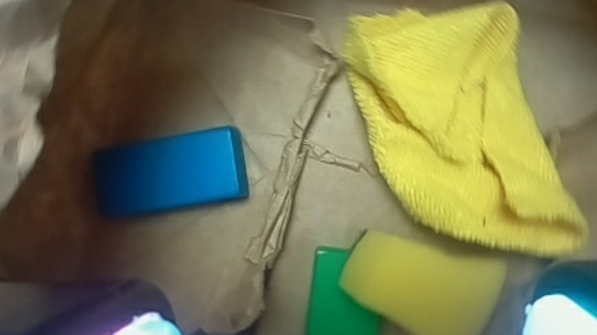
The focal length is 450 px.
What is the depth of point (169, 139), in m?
0.185
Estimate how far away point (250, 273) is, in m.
0.180
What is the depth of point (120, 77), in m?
0.201
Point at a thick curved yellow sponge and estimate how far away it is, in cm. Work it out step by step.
Position in the image: (435, 293)
Edge pixels: (353, 251), (488, 318)
Size in pixels = √((488 − 353)² + (318 − 251)²) = 151 px
True size ≈ 5.6 cm
Distance from the camera = focal length × true size ÷ size in pixels = 450 × 5.6 ÷ 151 = 16.7 cm
